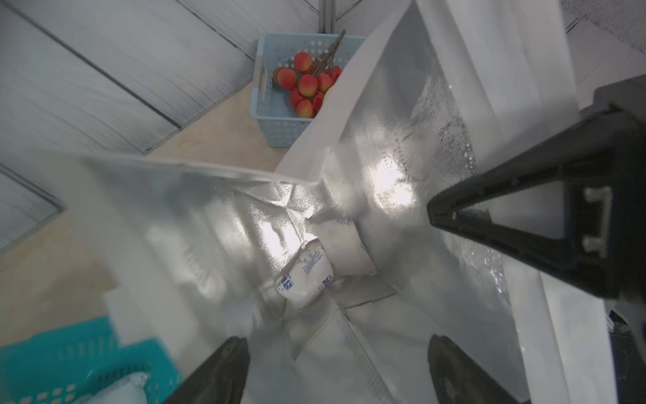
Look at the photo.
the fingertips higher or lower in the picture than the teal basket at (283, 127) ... lower
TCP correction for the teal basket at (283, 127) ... left by 8 cm, up by 3 cm
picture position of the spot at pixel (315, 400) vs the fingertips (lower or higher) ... lower
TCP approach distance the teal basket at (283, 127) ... 35 cm
